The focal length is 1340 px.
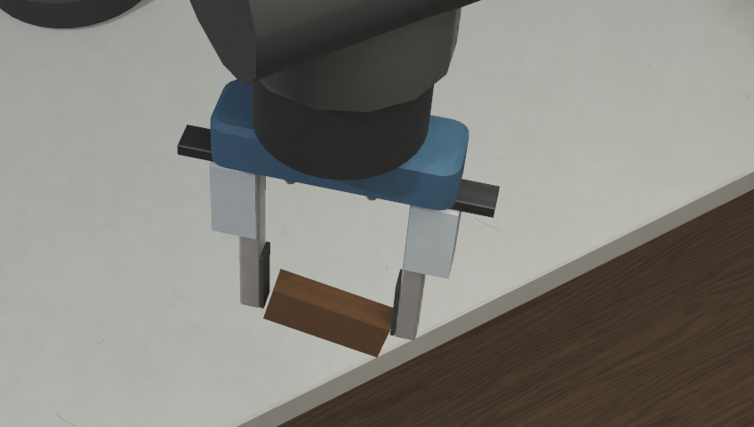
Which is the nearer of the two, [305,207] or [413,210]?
[413,210]

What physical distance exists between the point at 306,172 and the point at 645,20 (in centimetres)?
58.6

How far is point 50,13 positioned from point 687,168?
0.485 meters

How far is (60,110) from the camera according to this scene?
3.214ft

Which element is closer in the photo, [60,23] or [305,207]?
[305,207]

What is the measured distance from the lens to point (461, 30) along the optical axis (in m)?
1.024

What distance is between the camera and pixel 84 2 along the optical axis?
1.003m

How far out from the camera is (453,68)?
100.2 centimetres

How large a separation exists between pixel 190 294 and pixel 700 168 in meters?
0.367

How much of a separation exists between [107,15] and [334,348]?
33.8 centimetres

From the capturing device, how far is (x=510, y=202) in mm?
930

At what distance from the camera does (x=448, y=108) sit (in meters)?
0.979

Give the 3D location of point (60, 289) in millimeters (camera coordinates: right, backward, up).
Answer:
(-210, -890, -51)

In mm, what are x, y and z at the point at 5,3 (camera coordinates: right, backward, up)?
(-282, -1019, 160)

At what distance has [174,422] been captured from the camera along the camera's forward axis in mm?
833

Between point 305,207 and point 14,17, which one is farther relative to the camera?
point 14,17

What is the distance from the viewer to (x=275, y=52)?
16.50 inches
